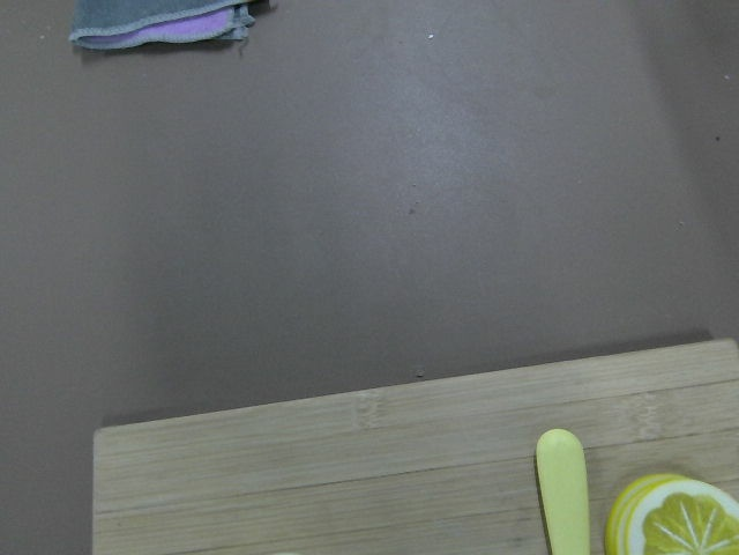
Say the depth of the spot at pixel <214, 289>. 310 millimeters
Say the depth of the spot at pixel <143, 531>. 259 millimeters
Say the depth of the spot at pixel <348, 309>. 301 millimeters
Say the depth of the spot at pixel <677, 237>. 298 millimeters
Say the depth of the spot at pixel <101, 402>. 297 millimeters
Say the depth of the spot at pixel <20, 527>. 281 millimeters
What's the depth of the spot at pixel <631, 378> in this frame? 262 millimeters
